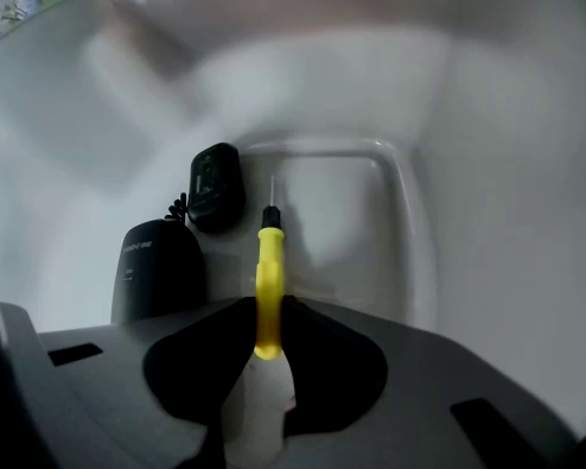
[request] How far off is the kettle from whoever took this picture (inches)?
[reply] I can't see the kettle here.
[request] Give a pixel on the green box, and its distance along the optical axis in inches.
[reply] I can't tell, because I don't see any green box.
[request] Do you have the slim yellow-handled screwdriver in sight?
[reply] yep
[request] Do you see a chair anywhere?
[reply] nope
